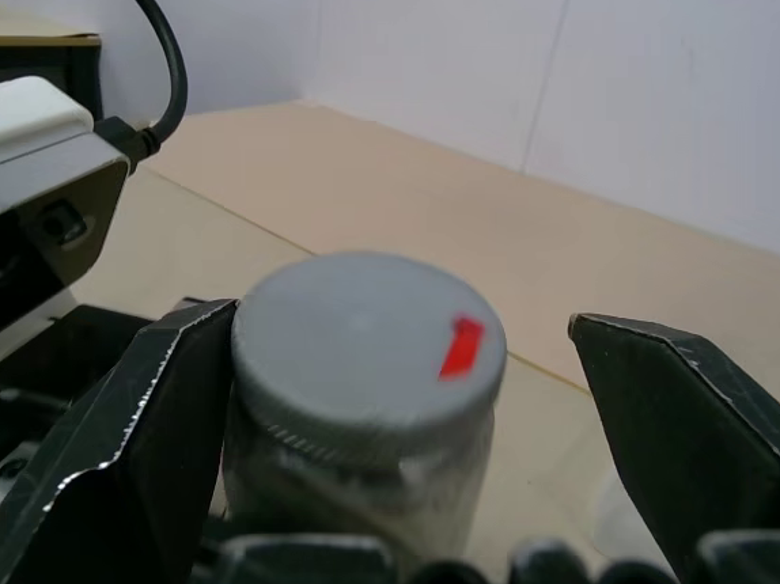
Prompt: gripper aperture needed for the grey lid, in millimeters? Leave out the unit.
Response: 43

